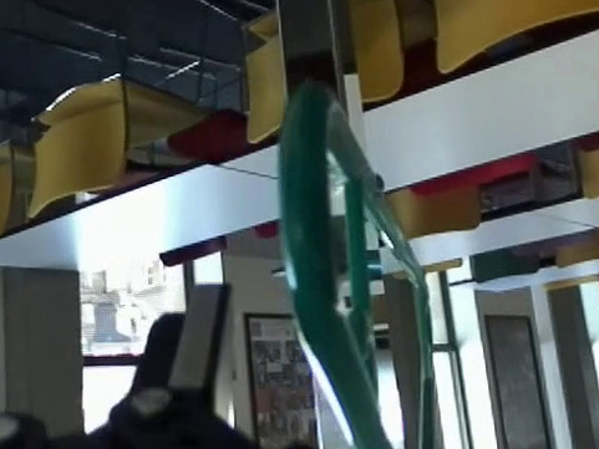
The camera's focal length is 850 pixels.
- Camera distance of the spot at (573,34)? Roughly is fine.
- 179 cm
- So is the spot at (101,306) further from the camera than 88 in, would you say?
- yes
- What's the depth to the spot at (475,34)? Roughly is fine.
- 182 cm
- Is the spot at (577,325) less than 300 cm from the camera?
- no
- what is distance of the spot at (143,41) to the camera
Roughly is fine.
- 326 cm
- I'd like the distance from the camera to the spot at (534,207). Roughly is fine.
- 359 cm
